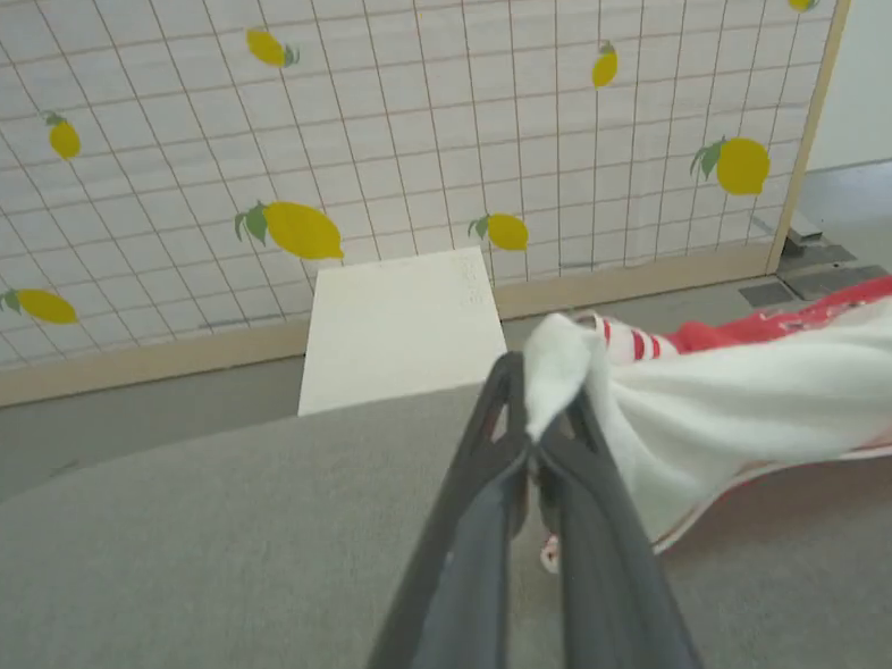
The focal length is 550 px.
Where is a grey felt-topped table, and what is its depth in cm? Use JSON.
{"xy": [126, 600], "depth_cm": 20.0}
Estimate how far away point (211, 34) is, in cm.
53.6
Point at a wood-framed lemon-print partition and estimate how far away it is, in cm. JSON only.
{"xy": [353, 111], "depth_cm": 61.2}
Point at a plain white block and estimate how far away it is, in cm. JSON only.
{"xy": [401, 326], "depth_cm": 64.4}
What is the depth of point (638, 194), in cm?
75.4
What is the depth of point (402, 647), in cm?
5.4
